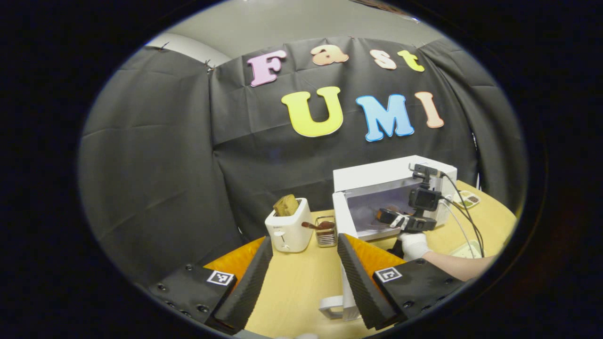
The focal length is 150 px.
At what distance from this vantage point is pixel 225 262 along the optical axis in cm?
7.9

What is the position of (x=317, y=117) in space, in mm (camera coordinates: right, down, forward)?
(89, -360, 821)

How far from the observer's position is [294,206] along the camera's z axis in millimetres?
613

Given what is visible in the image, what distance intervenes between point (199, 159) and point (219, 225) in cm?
43.9

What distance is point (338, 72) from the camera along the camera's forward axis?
742mm

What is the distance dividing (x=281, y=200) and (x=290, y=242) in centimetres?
19.6

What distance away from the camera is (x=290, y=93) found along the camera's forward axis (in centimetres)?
79.3

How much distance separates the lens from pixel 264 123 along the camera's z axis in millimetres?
824

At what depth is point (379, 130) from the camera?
2.609 feet

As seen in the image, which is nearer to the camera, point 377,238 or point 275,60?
point 377,238

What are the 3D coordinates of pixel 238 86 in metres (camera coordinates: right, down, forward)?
(-0.431, -0.657, 0.796)

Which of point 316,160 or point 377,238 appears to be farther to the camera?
point 316,160

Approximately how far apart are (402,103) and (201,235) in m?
1.498

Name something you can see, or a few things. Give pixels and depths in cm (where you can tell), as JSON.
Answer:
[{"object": "wooden counter", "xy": [291, 283], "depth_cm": 36.3}, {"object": "microwave oven", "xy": [377, 177]}]

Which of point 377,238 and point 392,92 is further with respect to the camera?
point 392,92

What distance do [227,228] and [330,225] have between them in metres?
0.644

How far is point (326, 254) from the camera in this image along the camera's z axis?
19.29 inches

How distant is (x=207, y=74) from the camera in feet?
2.385
